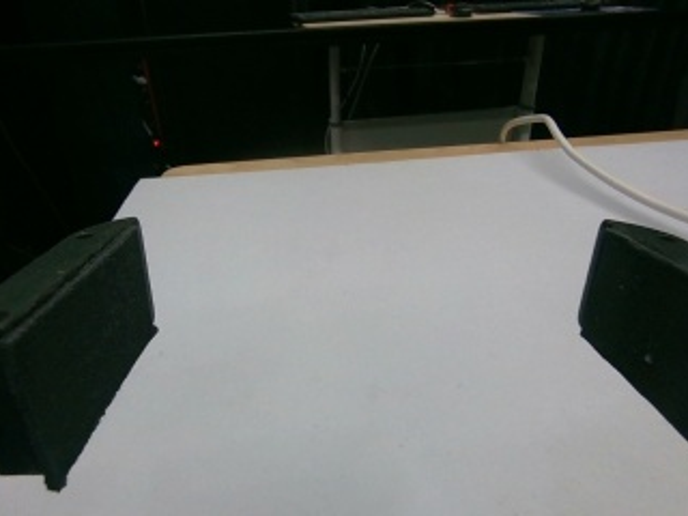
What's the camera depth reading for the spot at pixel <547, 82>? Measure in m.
2.11 meters
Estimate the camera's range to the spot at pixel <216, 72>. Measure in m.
1.88 meters
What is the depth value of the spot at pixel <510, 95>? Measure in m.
2.07 meters
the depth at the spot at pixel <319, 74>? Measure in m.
1.90 meters
